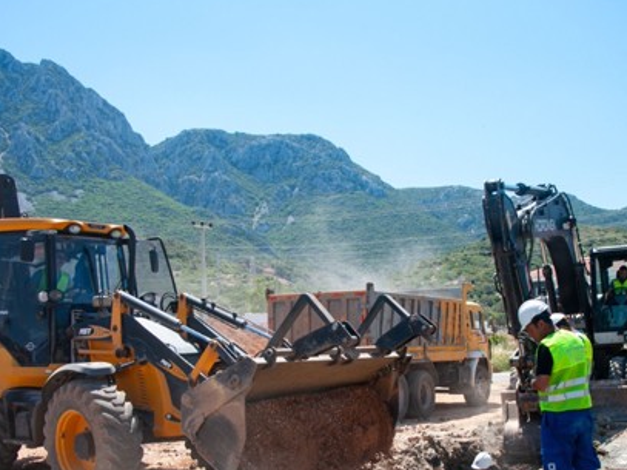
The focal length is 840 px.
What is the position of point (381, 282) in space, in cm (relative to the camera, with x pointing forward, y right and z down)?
(5573, 450, 317)

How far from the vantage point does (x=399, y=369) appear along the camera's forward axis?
7.77m

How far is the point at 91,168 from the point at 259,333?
72.0m

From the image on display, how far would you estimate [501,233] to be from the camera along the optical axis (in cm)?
1143

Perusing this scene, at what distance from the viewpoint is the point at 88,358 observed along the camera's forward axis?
876cm

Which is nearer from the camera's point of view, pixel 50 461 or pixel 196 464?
pixel 50 461

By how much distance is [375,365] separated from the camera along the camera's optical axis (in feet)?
25.0

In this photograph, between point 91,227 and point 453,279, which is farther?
point 453,279

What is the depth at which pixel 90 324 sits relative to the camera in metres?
8.87

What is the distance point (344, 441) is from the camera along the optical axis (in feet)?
24.4

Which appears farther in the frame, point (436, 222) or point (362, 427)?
point (436, 222)

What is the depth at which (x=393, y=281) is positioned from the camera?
56.6 m

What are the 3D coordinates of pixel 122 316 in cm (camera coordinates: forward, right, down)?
(835, -188, 81)

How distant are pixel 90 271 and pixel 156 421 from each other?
2106 mm

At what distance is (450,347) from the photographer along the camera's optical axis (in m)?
16.9

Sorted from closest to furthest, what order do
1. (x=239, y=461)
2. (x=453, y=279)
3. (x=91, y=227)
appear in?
(x=239, y=461) < (x=91, y=227) < (x=453, y=279)

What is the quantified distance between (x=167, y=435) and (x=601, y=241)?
47.9 m

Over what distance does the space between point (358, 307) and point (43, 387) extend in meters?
8.30

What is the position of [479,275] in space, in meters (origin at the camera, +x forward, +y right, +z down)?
(55.85, 11.08, 2.67)

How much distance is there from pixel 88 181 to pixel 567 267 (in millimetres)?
65497

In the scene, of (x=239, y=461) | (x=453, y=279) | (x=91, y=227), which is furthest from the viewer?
(x=453, y=279)

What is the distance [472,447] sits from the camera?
1050cm

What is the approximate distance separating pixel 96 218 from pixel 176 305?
172 feet
